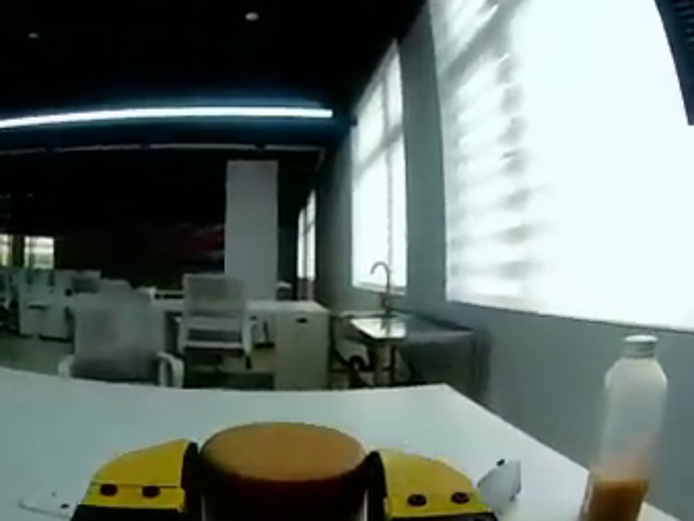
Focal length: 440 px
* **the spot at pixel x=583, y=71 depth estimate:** 1.1 m
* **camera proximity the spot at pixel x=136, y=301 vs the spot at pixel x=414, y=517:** the spot at pixel x=414, y=517
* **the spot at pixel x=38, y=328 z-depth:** 3.8 m
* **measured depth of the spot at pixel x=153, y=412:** 0.7 m
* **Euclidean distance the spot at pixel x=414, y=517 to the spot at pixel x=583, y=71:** 1.4 m
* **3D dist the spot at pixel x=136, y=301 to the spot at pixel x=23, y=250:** 2.9 m
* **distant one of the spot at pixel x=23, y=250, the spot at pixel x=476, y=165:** the spot at pixel x=23, y=250
